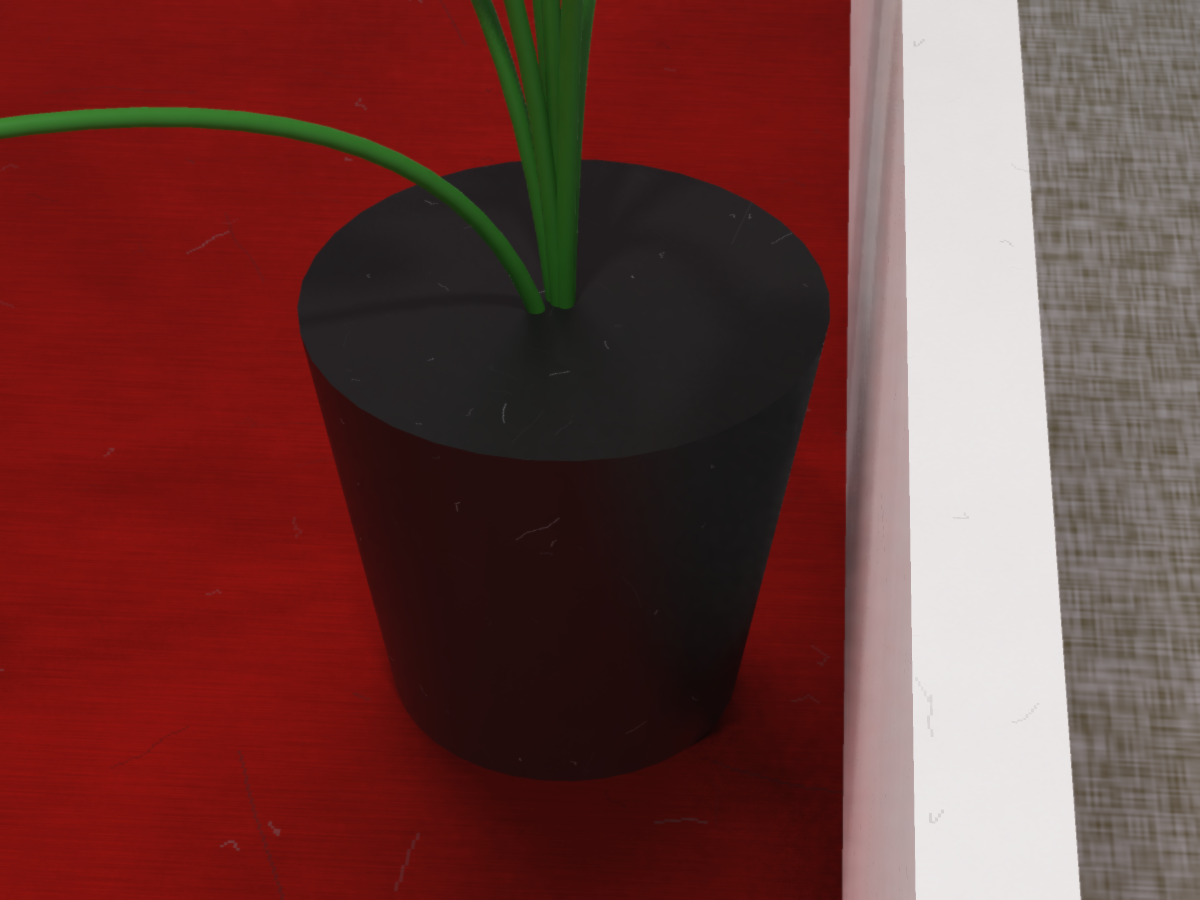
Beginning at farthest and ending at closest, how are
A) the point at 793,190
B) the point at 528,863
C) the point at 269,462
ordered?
the point at 793,190 > the point at 269,462 > the point at 528,863

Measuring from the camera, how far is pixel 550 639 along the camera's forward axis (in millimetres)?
724

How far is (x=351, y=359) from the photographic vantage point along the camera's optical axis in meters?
0.712

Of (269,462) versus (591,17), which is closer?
(591,17)

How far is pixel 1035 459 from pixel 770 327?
246mm

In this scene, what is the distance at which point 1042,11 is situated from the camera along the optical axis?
290.2 cm

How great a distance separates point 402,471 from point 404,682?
0.082m

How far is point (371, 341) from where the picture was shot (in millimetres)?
717

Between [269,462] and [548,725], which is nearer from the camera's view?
[548,725]

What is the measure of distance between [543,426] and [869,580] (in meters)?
0.091

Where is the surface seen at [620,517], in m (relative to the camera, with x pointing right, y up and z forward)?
(0.004, -0.014, 0.697)

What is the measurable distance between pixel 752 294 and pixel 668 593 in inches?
2.69

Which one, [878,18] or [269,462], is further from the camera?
[269,462]

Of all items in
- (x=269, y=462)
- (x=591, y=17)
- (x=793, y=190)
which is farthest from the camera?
(x=793, y=190)

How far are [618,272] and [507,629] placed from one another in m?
0.083

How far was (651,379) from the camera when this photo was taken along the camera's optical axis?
27.80 inches

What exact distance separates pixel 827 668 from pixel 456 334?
135 millimetres

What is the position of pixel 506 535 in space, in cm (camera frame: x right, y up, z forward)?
(-2.0, -1.8, 70.2)

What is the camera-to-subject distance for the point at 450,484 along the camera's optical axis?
69.6cm

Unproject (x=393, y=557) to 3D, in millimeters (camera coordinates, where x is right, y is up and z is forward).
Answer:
(-45, -23, 728)

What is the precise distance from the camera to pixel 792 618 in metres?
0.806

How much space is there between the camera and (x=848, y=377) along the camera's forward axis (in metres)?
0.871

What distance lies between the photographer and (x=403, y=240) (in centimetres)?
74.8
